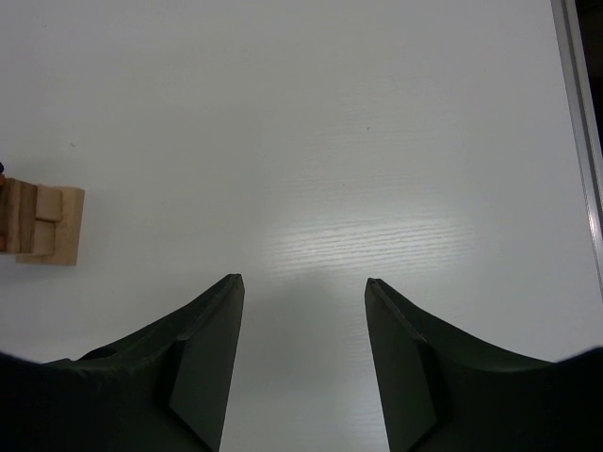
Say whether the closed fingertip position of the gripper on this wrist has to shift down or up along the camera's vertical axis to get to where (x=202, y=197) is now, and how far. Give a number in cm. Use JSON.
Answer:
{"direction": "up", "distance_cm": 5.4}

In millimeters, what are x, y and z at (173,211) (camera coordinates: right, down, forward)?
(-131, -19, 361)

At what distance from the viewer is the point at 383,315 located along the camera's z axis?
10.9 cm

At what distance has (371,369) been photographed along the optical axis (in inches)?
13.50

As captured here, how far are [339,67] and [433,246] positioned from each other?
0.203 metres

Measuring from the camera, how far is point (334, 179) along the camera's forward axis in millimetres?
362

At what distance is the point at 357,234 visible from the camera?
356 mm

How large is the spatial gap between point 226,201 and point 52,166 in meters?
0.180

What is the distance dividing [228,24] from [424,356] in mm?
405

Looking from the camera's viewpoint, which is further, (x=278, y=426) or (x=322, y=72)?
(x=322, y=72)

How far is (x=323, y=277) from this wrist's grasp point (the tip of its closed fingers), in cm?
20.6

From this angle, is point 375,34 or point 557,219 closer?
point 557,219

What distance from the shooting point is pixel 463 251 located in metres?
0.354

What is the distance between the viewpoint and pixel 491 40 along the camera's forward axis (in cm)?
37.7

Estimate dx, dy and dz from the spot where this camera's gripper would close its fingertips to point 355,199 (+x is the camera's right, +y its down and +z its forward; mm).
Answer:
(49, -52, 211)

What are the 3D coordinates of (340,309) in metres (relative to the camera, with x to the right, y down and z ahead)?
(0.030, 0.074, 0.349)

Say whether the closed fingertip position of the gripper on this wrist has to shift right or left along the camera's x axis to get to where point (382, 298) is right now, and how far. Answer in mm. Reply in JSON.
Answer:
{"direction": "right", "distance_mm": 25}

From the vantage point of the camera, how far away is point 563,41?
37.8 cm

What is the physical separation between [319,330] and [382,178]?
0.518 ft

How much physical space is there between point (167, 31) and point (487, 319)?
1.413 ft

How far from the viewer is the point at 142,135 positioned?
36.9 cm

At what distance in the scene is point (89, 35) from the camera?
0.382m

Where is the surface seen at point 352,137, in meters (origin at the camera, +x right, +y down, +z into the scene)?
(0.044, -0.093, 0.367)

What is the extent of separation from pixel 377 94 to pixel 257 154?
13.5 centimetres
